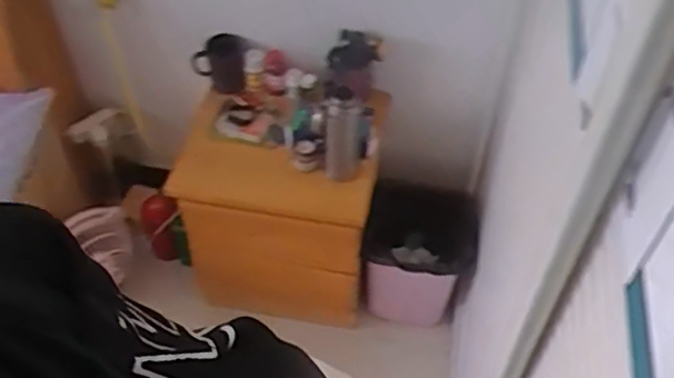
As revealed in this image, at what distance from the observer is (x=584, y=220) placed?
0.744 metres

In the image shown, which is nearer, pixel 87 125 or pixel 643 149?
pixel 643 149

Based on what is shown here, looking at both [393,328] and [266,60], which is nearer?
[266,60]

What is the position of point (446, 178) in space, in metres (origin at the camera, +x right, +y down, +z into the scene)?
(0.258, -0.025, 1.701)

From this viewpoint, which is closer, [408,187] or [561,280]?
[561,280]

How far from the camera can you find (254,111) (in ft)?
5.060

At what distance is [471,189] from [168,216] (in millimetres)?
738

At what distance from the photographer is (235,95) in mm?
1544

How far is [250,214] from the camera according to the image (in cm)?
149.2

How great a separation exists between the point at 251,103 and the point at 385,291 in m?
0.521

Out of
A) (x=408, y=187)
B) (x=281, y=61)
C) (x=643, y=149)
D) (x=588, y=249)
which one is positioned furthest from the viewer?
(x=408, y=187)

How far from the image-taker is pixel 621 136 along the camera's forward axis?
0.647 m

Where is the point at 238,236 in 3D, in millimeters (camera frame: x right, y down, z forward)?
(-216, 104, 1582)

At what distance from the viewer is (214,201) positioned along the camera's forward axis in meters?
1.486

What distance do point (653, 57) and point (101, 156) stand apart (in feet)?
5.251

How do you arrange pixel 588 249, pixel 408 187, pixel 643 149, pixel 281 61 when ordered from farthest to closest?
pixel 408 187
pixel 281 61
pixel 588 249
pixel 643 149

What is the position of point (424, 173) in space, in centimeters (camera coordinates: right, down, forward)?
(20.3, -3.5, 168.2)

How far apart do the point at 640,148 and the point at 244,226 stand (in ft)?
3.303

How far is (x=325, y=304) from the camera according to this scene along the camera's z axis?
5.719 feet

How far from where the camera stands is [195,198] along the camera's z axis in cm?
149.0

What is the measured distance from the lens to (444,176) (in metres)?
1.694

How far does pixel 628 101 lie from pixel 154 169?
1.543 meters

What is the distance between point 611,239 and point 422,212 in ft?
3.278
